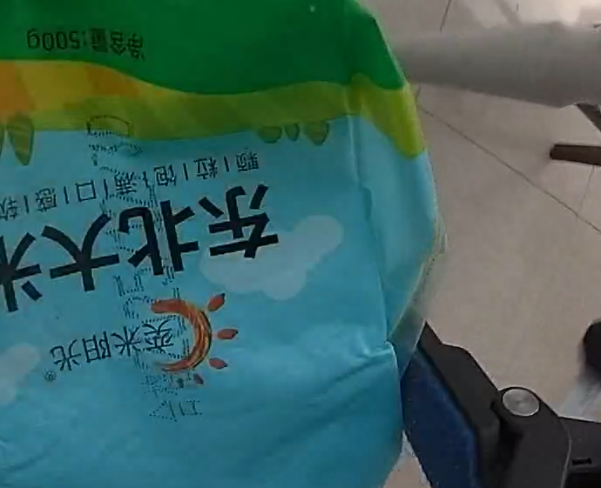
> Estimate the distance between the camera and the spot at pixel (151, 441). In centimetres, please.
about 9.1 cm
> Estimate the distance between the camera and the spot at pixel (365, 439). In centimetres, please.
about 10.4 cm
> Estimate the distance between the camera and the spot at pixel (226, 417). In centimetres, please.
about 9.5 cm
> Estimate the distance between the camera and the spot at pixel (161, 379). In centimetres, please.
about 9.1 cm
